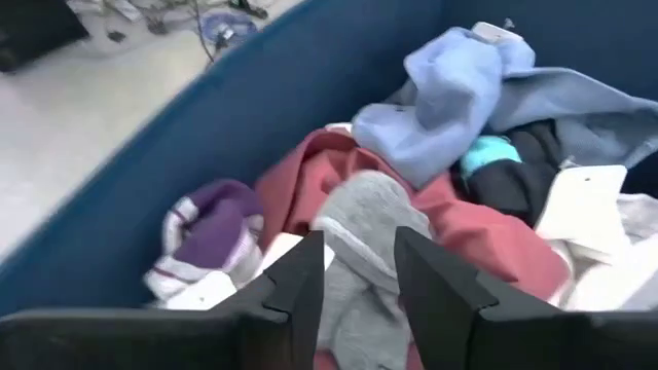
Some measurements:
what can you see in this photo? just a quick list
crumpled cloth items, a blue bin, black gripper fingers, some cables
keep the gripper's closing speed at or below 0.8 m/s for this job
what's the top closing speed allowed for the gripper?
0.8 m/s
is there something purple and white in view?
yes, a bunched cloth
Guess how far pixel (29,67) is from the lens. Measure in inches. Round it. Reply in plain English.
Pixel (29,67) sits 68 in from the camera.
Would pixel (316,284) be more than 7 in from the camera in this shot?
nope
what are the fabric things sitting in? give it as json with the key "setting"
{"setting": "a dark blue bin"}
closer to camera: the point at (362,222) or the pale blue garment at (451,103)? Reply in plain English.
Depth-wise, of the point at (362,222) and the pale blue garment at (451,103), the nearer is the point at (362,222).
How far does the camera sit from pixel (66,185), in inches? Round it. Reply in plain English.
From the lens, pixel (66,185) is about 53 in away.
